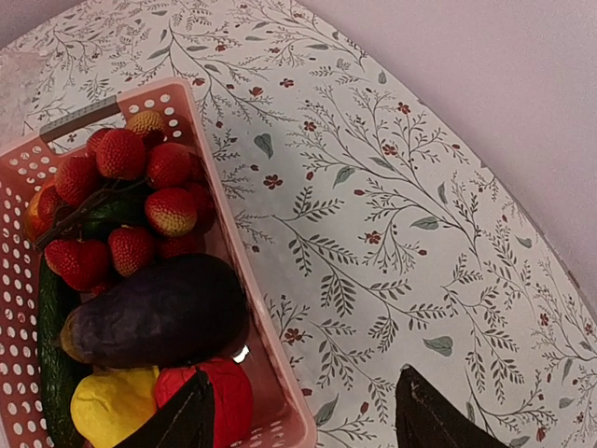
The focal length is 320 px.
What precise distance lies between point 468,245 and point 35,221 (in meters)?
0.42

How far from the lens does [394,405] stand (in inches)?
8.88

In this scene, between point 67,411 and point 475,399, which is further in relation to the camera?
point 475,399

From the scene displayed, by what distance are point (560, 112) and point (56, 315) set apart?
498mm

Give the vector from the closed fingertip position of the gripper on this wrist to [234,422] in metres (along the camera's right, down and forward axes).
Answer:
(-0.042, 0.071, 0.073)

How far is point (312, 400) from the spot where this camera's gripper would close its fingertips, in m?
0.16

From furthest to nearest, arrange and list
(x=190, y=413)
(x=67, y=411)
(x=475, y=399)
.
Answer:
(x=475, y=399), (x=67, y=411), (x=190, y=413)

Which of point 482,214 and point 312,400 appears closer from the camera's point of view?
point 312,400

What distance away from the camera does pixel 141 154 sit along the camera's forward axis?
202 millimetres

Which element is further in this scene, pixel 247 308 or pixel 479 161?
pixel 479 161

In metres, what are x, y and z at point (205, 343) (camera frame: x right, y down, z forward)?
(-0.061, 0.079, 0.189)

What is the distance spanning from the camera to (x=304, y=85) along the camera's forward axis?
360 millimetres

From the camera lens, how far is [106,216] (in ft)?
0.66

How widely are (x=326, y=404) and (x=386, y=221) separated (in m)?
0.17

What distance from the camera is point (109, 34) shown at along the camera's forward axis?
391mm

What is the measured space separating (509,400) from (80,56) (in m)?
0.71

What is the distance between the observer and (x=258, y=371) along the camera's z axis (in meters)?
0.23

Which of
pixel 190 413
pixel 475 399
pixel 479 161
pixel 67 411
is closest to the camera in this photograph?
pixel 190 413

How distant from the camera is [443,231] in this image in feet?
0.97

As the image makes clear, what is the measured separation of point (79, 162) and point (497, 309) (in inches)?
15.19

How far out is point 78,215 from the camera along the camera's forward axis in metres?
0.18

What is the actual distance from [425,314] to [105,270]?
0.26 metres

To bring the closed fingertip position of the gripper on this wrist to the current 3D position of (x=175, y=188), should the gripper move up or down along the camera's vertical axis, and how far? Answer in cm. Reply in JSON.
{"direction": "up", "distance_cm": 7.7}

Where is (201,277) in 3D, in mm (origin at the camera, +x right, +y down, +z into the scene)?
(-63, 35, 194)

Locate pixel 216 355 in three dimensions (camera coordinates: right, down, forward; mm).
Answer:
(-58, 93, 204)

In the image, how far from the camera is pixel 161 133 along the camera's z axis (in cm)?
23.7

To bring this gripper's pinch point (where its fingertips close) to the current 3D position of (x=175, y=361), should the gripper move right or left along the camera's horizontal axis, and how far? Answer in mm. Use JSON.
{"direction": "left", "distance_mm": 82}
